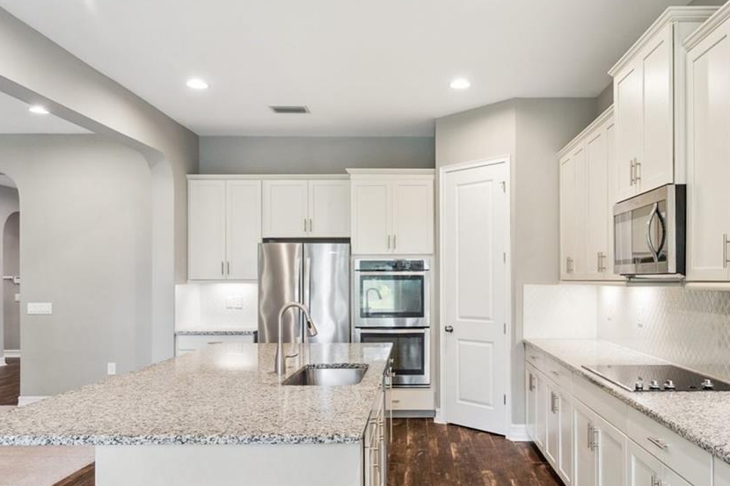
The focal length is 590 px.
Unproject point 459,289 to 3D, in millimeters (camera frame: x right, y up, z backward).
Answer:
(861, -426, -5179)

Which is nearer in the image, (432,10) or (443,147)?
(432,10)

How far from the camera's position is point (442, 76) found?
434 cm

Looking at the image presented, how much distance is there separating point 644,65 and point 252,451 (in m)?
2.45

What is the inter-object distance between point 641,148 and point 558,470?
2.08 m

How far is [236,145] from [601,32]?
12.9ft

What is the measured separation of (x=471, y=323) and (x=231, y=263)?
2.47 metres

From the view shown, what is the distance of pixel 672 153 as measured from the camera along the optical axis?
2462mm

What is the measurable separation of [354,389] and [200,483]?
71 cm

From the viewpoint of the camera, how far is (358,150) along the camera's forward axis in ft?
20.3

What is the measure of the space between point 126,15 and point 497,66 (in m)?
2.31

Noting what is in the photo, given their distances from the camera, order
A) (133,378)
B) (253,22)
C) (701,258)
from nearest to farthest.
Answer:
(701,258) → (133,378) → (253,22)

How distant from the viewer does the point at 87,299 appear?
624 centimetres

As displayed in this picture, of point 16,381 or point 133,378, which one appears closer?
point 133,378

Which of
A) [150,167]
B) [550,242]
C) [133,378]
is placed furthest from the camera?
[150,167]

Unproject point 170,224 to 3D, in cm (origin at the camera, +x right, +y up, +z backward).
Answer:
(-179, 15, -578)

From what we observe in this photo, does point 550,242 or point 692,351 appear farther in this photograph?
point 550,242

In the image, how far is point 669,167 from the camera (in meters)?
2.48

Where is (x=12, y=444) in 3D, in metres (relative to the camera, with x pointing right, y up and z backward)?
(-1.02, -0.60, -1.81)

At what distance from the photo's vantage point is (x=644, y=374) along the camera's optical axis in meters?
2.96

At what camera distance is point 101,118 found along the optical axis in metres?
4.52

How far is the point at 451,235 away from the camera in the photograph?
17.3ft

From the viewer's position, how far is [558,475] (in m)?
3.67
